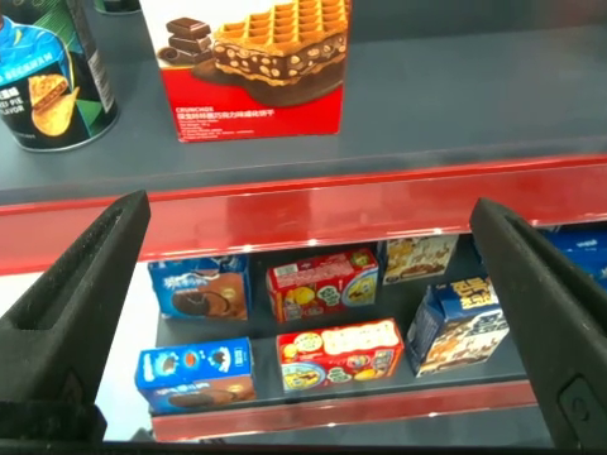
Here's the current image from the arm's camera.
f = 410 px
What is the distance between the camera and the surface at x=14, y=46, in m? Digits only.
0.188

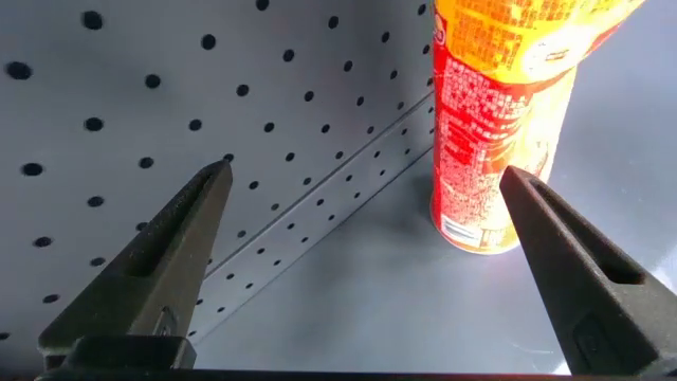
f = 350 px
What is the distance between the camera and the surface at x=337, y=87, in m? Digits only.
0.179

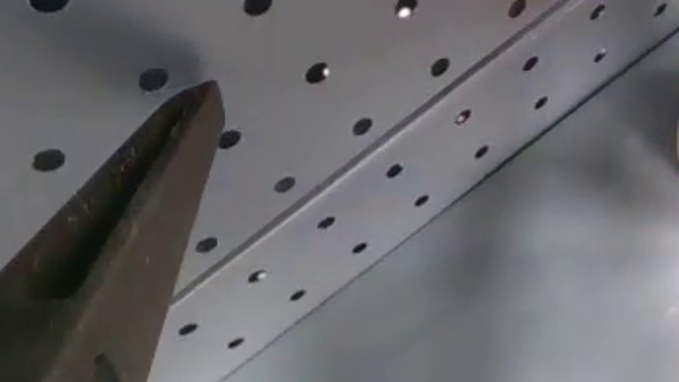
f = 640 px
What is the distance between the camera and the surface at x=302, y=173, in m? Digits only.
0.169

